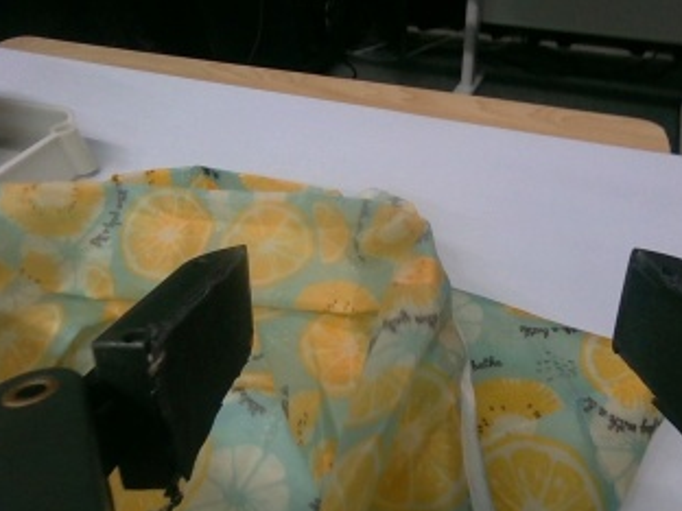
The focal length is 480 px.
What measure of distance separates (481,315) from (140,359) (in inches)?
7.45

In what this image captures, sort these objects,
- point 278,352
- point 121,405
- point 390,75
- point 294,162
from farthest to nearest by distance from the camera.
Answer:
point 390,75
point 294,162
point 278,352
point 121,405

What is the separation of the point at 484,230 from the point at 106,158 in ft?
0.990

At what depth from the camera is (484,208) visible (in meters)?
0.309

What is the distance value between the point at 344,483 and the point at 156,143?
1.137 ft

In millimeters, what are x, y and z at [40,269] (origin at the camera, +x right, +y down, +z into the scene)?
(-158, 7, 267)

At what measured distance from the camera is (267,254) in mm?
256

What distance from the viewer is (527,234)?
287 millimetres

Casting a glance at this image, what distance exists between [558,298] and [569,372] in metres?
0.070

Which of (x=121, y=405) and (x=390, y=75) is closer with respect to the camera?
(x=121, y=405)

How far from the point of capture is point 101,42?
148.1 centimetres

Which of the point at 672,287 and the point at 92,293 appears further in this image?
the point at 92,293

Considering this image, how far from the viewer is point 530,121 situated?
41.5 centimetres

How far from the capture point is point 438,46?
190.8 cm

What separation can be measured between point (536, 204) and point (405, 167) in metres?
0.098

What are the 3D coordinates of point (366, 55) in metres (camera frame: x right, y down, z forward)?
(0.106, -0.821, 1.938)

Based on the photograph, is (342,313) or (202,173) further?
(202,173)

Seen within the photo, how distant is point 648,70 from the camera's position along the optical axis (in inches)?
66.18

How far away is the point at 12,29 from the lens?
4.208 feet

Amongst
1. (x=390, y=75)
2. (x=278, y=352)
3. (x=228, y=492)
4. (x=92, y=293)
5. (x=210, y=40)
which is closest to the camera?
(x=228, y=492)

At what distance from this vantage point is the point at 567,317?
24.2 cm

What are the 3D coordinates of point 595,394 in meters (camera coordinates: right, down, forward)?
(0.102, 0.056, 0.181)

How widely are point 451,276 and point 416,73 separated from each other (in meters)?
1.703
